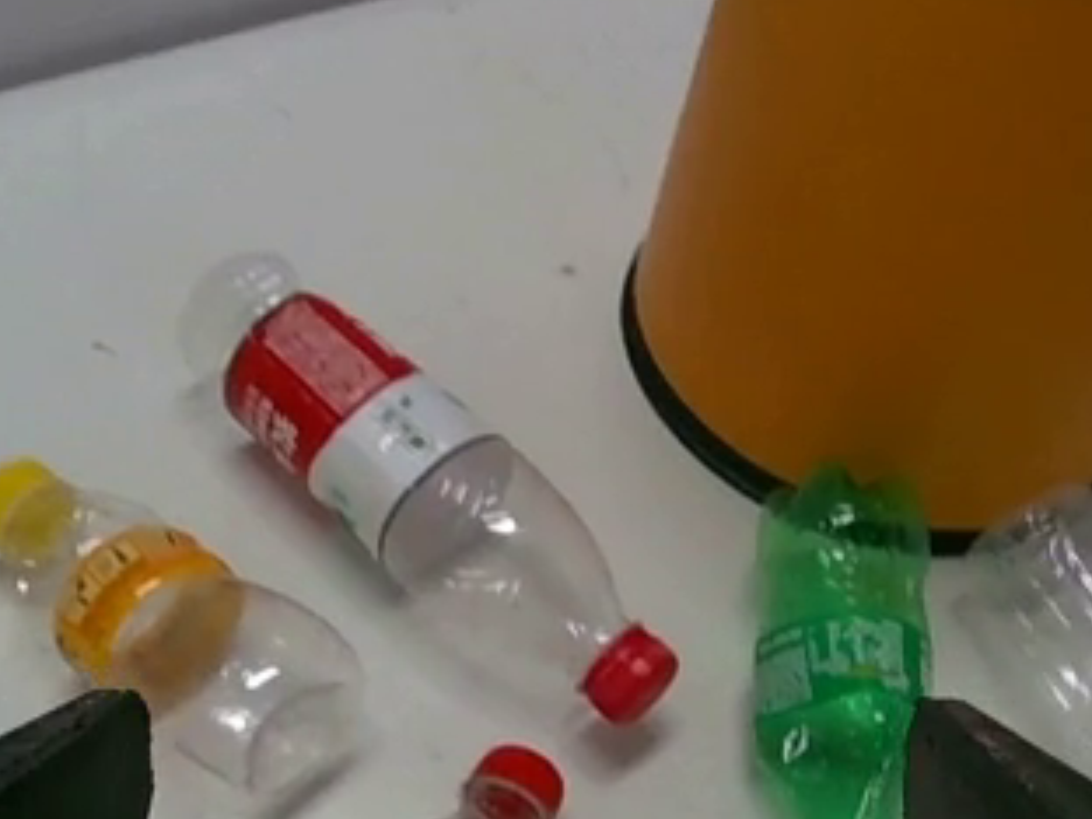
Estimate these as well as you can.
Slicing the image top to bottom at a point between the green bottle at <841, 680> and the small red-labelled bottle at <460, 516>, would the green bottle at <841, 680> be in the left or right half?
1. left
2. right
2
Would pushing the green bottle at <841, 680> to the right, as seen from the camera, move it toward the small red-labelled bottle at <460, 516>?
1. yes
2. no
2
